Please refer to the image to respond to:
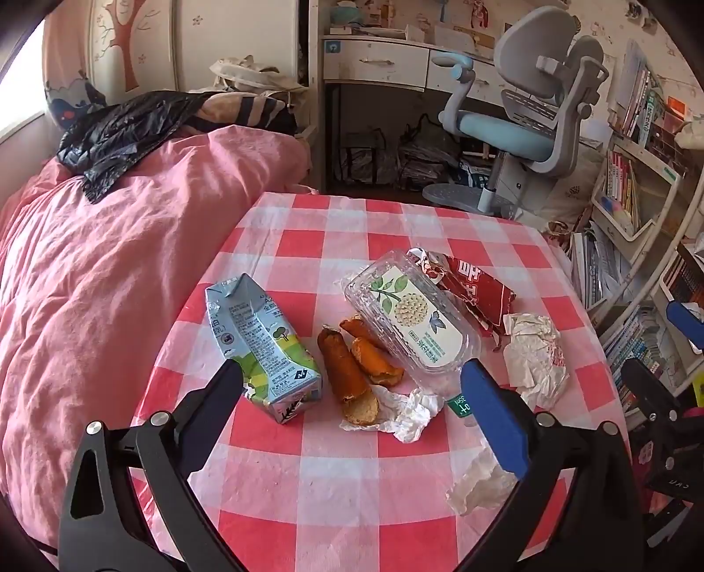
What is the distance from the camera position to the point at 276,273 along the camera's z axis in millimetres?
302

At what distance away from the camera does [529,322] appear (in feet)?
0.756

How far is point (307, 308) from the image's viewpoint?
26.9cm

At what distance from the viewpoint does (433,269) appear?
0.251 m

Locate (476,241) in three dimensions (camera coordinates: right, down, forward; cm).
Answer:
(18.5, -6.6, 36.5)

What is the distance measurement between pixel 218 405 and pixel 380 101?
1643 millimetres

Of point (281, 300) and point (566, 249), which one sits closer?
point (281, 300)

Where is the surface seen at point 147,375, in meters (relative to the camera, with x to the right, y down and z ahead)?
(-0.193, 0.084, 0.196)

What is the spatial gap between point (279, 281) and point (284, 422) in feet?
0.510

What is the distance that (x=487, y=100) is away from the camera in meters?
0.828

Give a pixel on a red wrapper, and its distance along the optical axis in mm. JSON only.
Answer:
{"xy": [475, 286], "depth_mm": 279}

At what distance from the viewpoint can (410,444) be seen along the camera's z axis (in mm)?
180

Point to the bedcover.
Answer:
(110, 286)

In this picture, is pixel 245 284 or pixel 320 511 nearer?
pixel 320 511

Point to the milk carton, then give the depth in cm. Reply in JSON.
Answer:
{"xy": [260, 348], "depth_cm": 19.9}

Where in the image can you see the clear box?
[414, 317]

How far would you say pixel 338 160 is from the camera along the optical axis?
1.285 m

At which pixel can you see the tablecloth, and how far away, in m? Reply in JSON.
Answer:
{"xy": [335, 484], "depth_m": 0.156}

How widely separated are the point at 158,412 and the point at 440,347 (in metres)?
0.163

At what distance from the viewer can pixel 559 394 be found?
193mm

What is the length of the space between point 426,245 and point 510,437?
1.014ft

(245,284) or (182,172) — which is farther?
(182,172)
